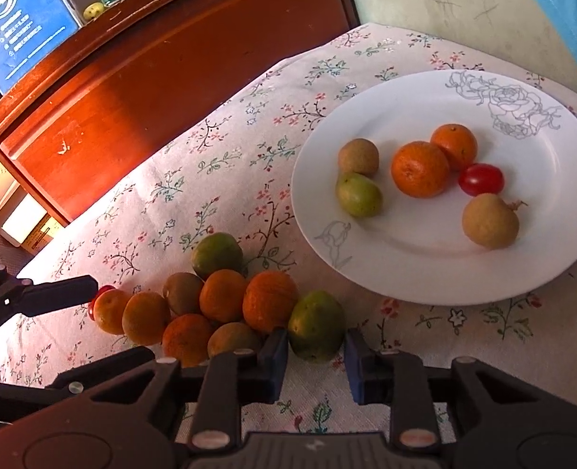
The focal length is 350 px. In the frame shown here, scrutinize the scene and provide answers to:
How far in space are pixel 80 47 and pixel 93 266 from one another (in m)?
0.21

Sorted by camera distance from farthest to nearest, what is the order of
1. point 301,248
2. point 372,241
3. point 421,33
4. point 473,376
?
point 421,33 → point 301,248 → point 372,241 → point 473,376

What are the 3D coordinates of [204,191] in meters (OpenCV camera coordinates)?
(-0.071, -0.036, 0.291)

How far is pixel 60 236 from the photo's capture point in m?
0.36

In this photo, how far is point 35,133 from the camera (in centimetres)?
29.5

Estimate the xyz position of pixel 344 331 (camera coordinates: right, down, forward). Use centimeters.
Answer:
(2.6, 4.5, 15.8)

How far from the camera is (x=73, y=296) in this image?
7.35 inches

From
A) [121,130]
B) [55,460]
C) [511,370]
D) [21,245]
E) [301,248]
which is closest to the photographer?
[55,460]

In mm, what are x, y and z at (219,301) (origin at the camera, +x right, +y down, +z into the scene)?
(-37, 36, 184)

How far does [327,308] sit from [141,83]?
0.31m

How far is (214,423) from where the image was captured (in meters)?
0.06

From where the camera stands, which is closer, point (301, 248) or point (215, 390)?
point (215, 390)

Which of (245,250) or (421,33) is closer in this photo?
(245,250)

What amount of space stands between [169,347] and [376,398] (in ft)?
0.41

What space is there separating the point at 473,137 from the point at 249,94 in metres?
0.25

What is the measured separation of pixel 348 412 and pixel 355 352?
0.06 meters

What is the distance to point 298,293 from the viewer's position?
17.9 centimetres

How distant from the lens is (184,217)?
11.06 inches

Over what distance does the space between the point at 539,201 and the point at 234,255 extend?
0.600 feet

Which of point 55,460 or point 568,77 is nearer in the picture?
point 55,460

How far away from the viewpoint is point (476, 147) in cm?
18.4

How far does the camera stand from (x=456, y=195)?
0.19m

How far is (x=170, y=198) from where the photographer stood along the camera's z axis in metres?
0.31
